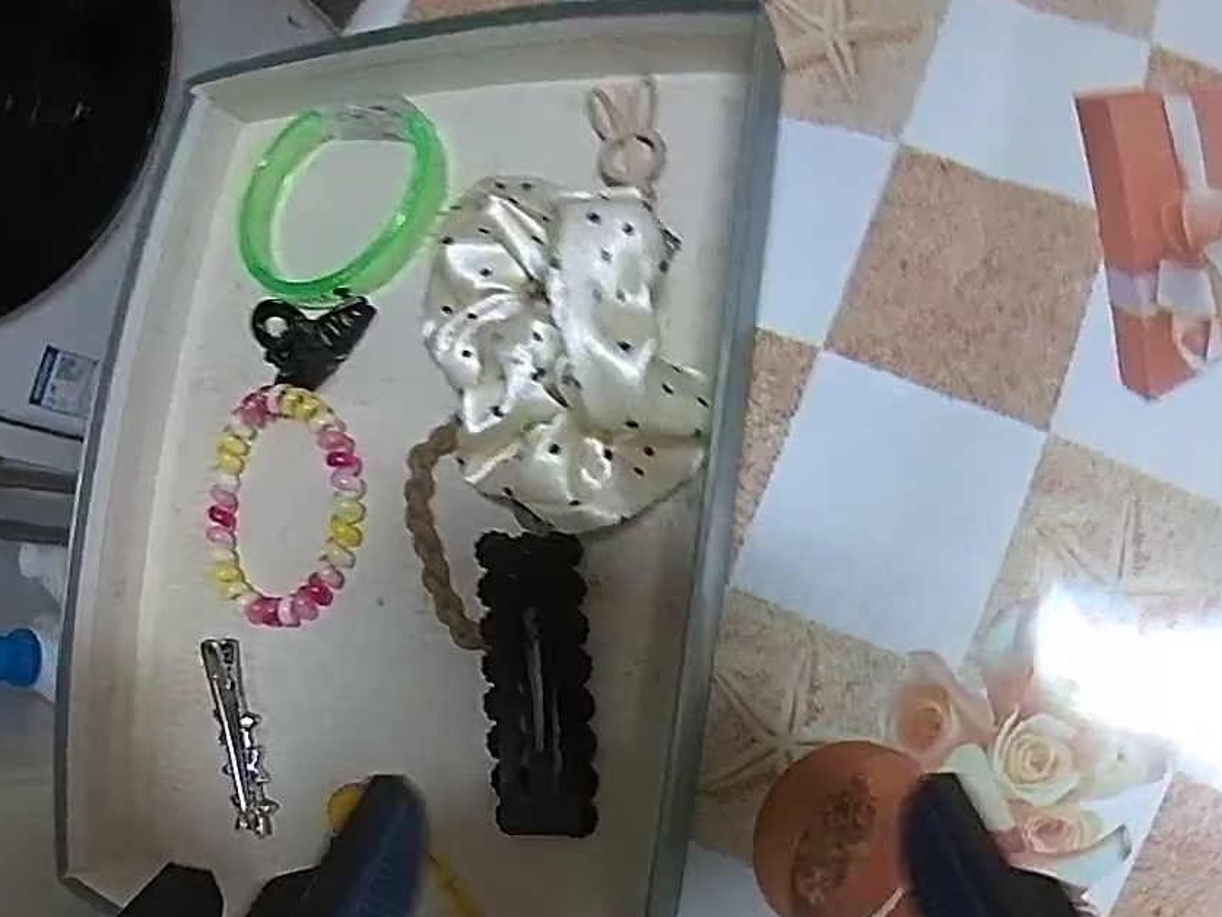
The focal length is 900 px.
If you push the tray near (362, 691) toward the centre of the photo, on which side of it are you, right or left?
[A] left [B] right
[A]

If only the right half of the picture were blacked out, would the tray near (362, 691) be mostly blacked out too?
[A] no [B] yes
[A]

